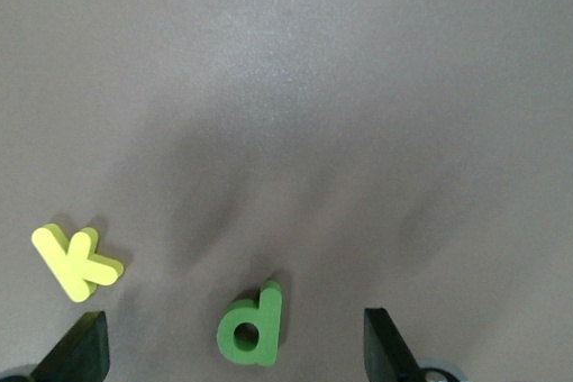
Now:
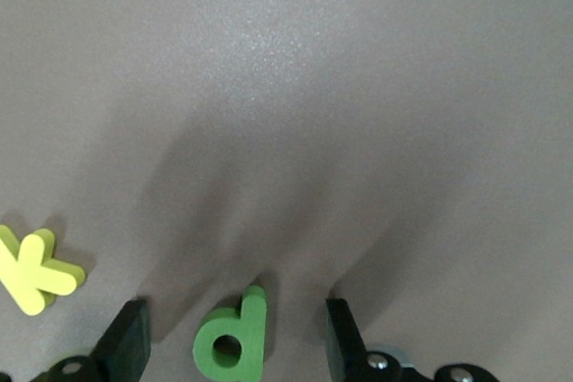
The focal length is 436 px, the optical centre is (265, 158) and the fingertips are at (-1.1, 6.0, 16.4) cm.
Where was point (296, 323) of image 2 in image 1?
[307, 313]
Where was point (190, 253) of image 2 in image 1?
[216, 251]
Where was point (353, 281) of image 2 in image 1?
[358, 277]
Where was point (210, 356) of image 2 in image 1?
[231, 341]
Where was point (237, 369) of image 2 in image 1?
[255, 352]
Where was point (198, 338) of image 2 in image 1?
[221, 325]
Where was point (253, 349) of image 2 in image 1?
[269, 336]
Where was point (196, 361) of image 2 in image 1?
[219, 345]
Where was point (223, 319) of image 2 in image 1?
[244, 309]
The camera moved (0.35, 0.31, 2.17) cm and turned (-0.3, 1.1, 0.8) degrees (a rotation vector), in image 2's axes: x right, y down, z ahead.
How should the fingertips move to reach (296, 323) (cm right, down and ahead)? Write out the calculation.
In image 1: (307, 313)
Lens distortion: small
With the camera's turn undone = (307, 313) rotated by (0.3, -1.1, -0.8) degrees = (301, 310)
Disparity in y = 310 - 323 = -13 px
Pixels from centre = 310 - 158 = 152 px
Depth = (focal length * move down - pixels from centre * move ahead) / disparity = (436 * 0.31 - 152 * 2.17) / (-13) = (135.16 - 329.84) / (-13) = -194.68 / (-13) = 15.0 cm
Right of the camera = (x - centre x) * depth / focal length = (296 - 265) * 15.0 / 436 = 1.1 cm
Down from the camera = (y - centre y) * depth / focal length = (323 - 158) * 15.0 / 436 = 5.7 cm
From the fingertips = (right, down, depth) - fingertips = (1.1, 5.7, 15.0) - (-1.1, 6.0, 16.4) = (2.2, -0.3, -1.4) cm
Between the fingers? maybe
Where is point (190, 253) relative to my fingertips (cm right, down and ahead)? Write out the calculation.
In image 1: (216, 251)
Lens distortion: small
With the camera's turn undone = (216, 251) rotated by (0.3, -1.1, -0.8) degrees = (209, 250)
Disparity in x = 209 - 190 = 19 px
Pixels from centre = 209 - 265 = -56 px
Depth = (focal length * move right - pixels from centre * move ahead) / disparity = (436 * 0.35 - (-56) * 2.17) / 19 = (152.6 - (-121.52)) / 19 = 274.12 / 19 = 14.4 cm
Right of the camera = (x - centre x) * depth / focal length = (190 - 265) * 14.4 / 436 = -2.5 cm
Down from the camera = (y - centre y) * depth / focal length = (253 - 158) * 14.4 / 436 = 3.1 cm
From the fingertips = (right, down, depth) - fingertips = (-2.5, 3.1, 14.4) - (-1.1, 6.0, 16.4) = (-1.4, -2.9, -2.0) cm
Between the fingers? no
